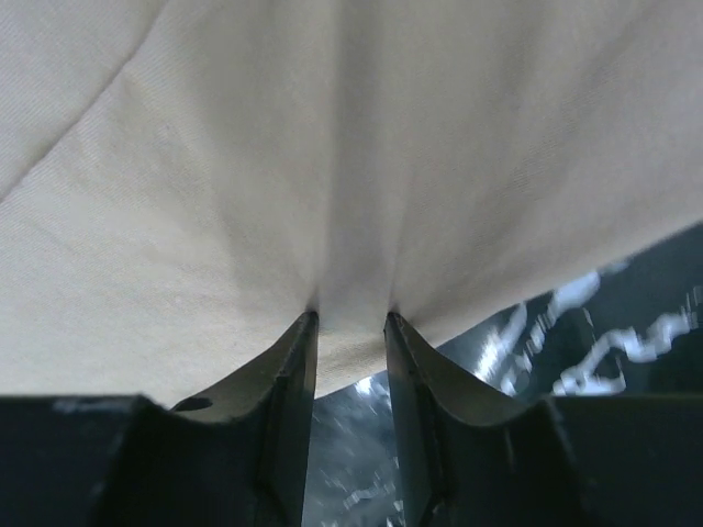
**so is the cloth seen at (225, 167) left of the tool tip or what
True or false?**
True

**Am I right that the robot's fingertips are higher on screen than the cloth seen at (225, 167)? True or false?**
False

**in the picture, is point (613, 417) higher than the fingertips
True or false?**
False

